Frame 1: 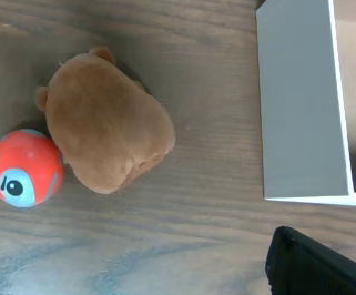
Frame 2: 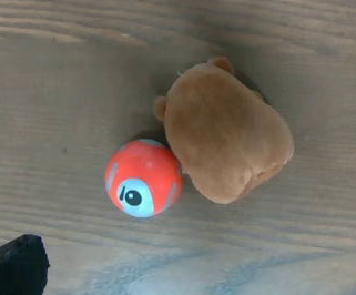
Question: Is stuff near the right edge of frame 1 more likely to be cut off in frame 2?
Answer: yes

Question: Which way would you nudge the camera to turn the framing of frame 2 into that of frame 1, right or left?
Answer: right

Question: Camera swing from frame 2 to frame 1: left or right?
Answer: right

